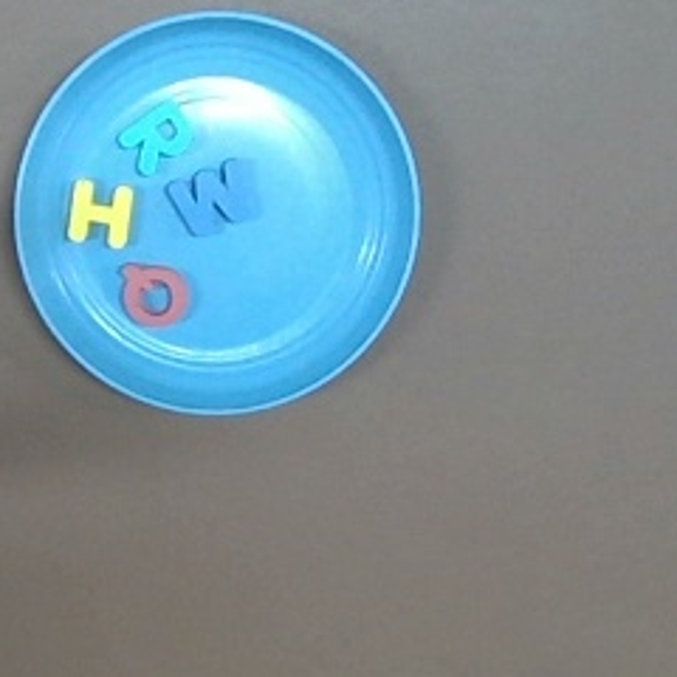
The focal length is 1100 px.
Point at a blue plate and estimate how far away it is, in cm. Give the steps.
Position in the image: (314, 277)
Opposite edges: (73, 358), (360, 71)
Span in pixels = √((360 − 73)² + (358 − 71)²) = 406 px
Physical span ≈ 19.7 cm
Depth = focal length × physical span / span in pixels = 1100 × 19.7 / 406 = 53.4 cm
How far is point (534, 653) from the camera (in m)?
0.62
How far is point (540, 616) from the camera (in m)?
0.61
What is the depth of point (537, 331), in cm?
57.0
